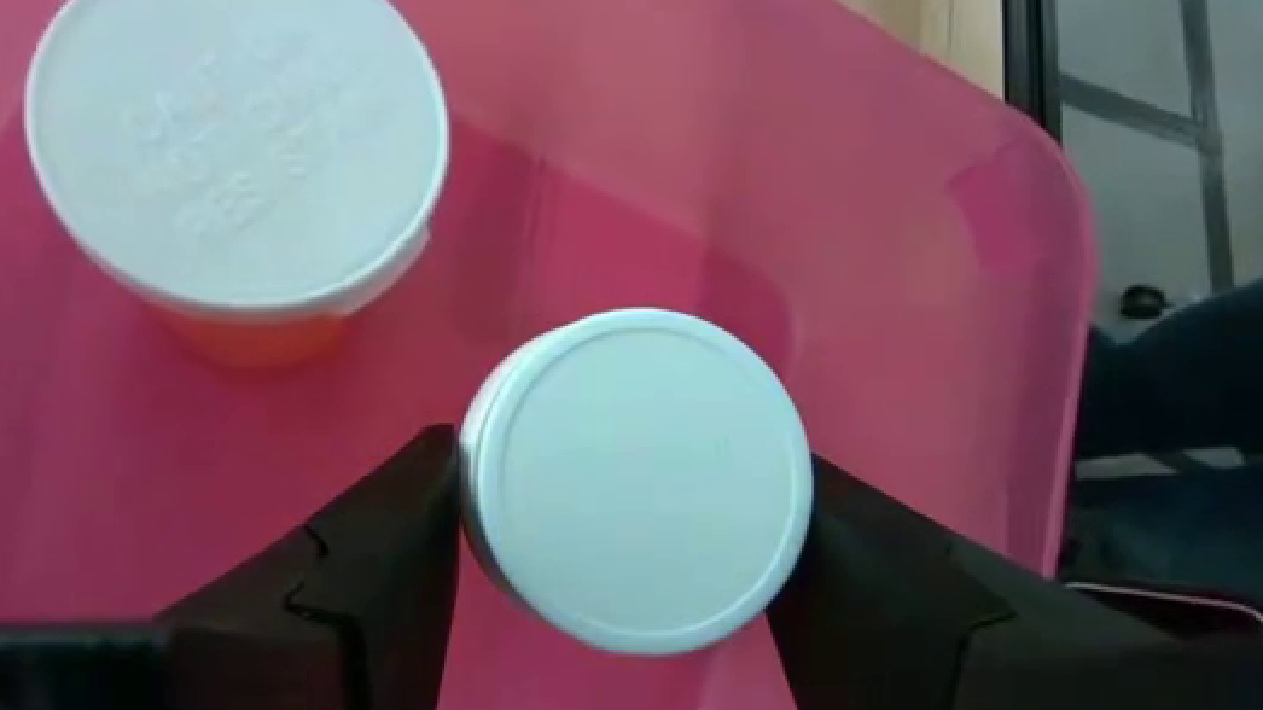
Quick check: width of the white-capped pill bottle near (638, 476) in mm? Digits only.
36
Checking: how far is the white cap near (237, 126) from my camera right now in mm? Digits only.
87
